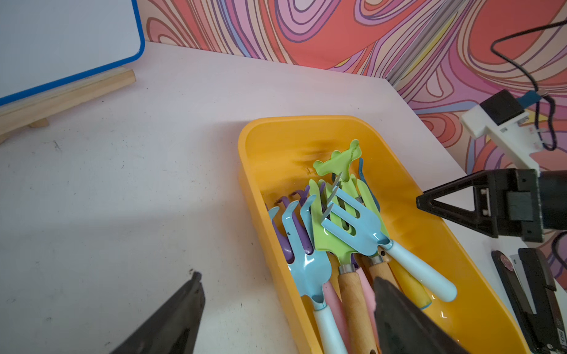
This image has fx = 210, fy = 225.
Prompt: What's the camera depth reading for the light-blue hand rake seen at (357, 224), in centimeters? Answer in JSON.
Response: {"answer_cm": 26.1}

Prompt: Which is closer: pixel (276, 114), pixel (374, 60)? Answer in JSON.
Response: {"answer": "pixel (276, 114)"}

Prompt: Pixel (267, 225) is it farther from camera than pixel (372, 252)? Answer in JSON.
Response: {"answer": false}

Prompt: Does pixel (512, 193) appear deeper in the image than pixel (381, 168)? Answer in JSON.
Response: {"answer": false}

Prompt: Work out how far pixel (373, 34) is from the camera's viewpoint. Use centimeters. Answer in JSON.
Response: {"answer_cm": 58.6}

